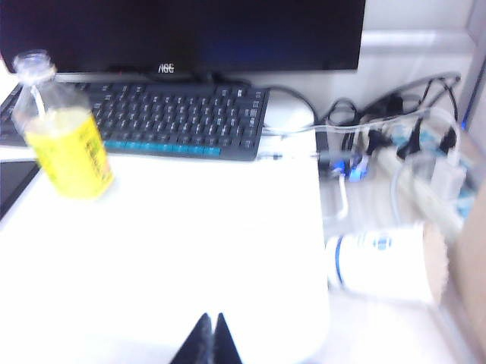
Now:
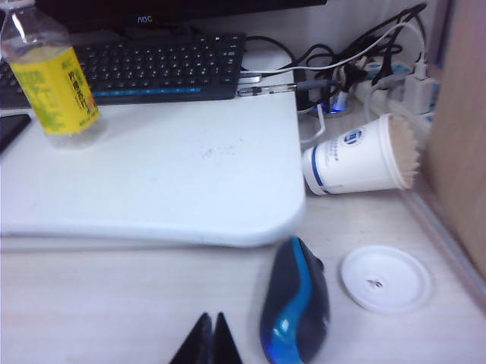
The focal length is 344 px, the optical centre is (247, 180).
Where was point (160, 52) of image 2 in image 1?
[180, 102]
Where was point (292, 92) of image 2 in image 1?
[315, 162]
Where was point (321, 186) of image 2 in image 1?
[342, 284]
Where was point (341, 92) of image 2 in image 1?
[363, 156]
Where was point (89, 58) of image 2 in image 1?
[104, 101]
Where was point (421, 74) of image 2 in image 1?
[454, 162]
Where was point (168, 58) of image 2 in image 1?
[188, 110]
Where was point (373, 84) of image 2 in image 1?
[399, 156]
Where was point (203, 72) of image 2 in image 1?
[223, 130]
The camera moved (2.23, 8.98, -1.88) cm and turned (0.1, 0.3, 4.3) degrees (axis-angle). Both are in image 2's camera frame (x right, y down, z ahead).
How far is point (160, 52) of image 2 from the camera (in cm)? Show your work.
Match in image 1: (180, 102)
Lens distortion: small
Without the rotation = (180, 102) rotated by (-0.1, -0.3, -4.3) degrees = (173, 108)
Shift in y = 108 - 52 = 56 px
Pixels from centre = 108 - 180 = -72 px
Depth = (focal length × move down - pixels from centre × move ahead) / shift = (344 × 8.98 - (-72) × (-1.88)) / 56 = (3089.12 - 135.36) / 56 = 2953.76 / 56 = 52.7 cm
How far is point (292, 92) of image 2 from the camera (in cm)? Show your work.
Match in image 1: (315, 162)
Lens distortion: small
Without the rotation = (315, 162) rotated by (-0.1, -0.3, -4.3) degrees = (312, 158)
Shift in y = 158 - 92 = 66 px
Pixels from centre = 158 - 180 = -22 px
Depth = (focal length × move down - pixels from centre × move ahead) / shift = (344 × 8.98 - (-22) × (-1.88)) / 66 = (3089.12 - 41.36) / 66 = 3047.76 / 66 = 46.2 cm
